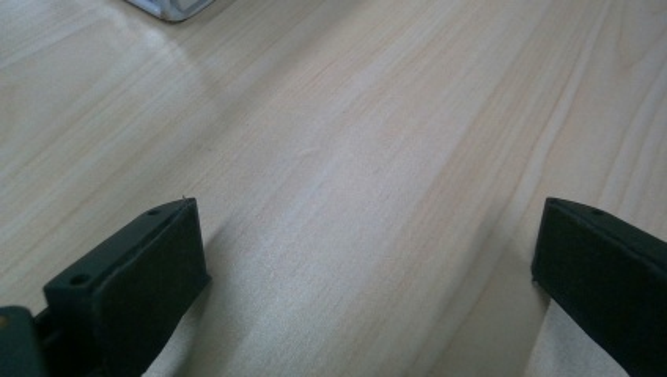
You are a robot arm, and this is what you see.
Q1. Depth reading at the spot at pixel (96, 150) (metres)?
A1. 0.150 m

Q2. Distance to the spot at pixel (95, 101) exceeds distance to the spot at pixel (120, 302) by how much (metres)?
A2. 0.100 m

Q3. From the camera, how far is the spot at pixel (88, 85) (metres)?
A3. 0.167 m

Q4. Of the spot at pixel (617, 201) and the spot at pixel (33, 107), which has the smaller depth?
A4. the spot at pixel (617, 201)

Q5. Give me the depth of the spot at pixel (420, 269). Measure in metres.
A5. 0.126 m

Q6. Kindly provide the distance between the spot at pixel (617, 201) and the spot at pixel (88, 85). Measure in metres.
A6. 0.244 m

